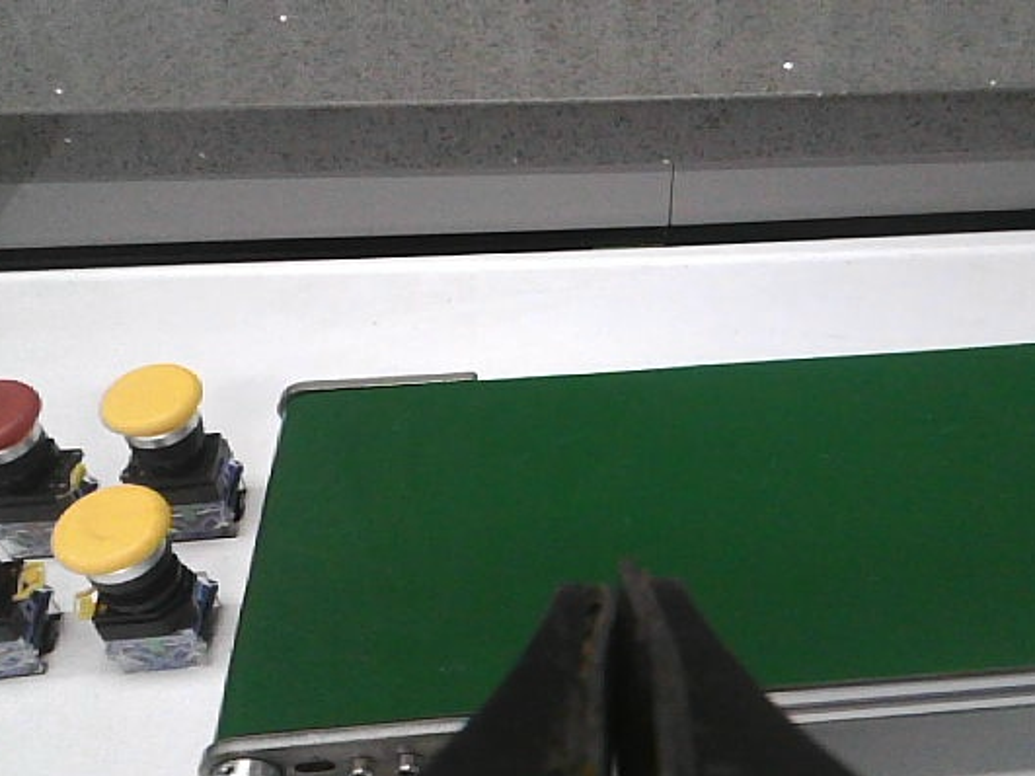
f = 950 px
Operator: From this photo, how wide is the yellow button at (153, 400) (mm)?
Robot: ~37 mm.
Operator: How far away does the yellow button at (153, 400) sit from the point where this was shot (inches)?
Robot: ~14.8 in.
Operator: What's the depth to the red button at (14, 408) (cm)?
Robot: ~37.2 cm.
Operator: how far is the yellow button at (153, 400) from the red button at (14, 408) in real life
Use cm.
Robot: ~5.2 cm.
